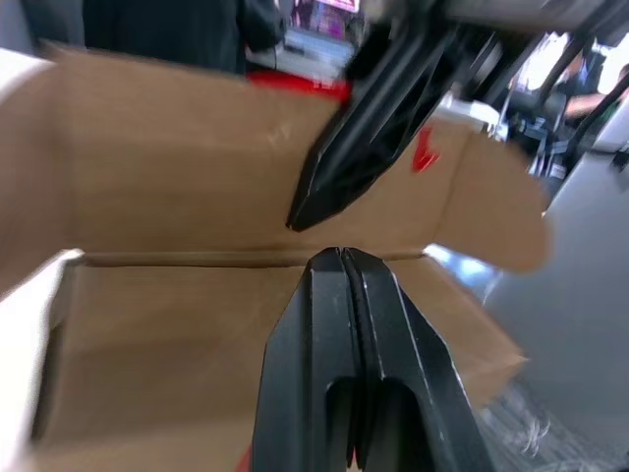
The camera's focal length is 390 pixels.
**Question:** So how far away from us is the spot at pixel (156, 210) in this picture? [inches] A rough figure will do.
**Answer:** 6

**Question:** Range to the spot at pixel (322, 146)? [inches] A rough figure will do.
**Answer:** 5

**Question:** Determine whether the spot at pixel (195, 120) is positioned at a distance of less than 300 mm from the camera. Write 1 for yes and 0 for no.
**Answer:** 1

